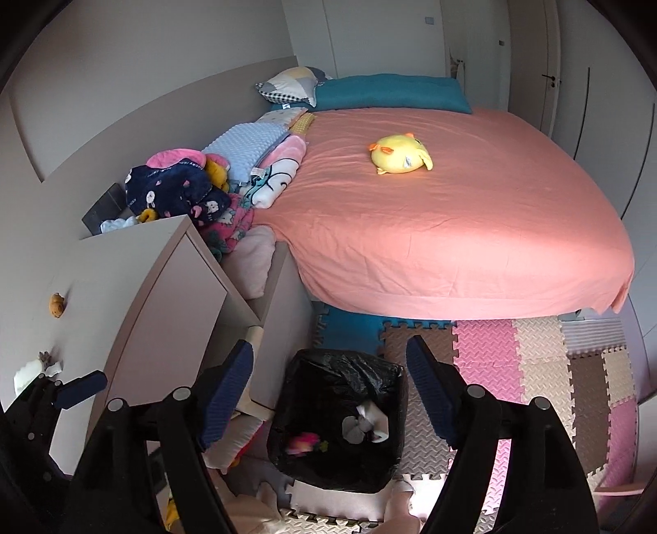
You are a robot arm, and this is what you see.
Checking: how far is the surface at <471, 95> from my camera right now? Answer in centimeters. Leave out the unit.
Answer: 256.2
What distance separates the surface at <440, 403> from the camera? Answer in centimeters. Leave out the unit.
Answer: 7.2
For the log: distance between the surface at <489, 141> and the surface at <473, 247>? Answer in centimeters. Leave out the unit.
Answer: 76.4
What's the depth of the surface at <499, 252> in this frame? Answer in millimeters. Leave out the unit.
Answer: 617
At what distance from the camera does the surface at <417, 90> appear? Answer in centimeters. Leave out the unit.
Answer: 127.6
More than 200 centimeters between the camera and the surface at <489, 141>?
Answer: No
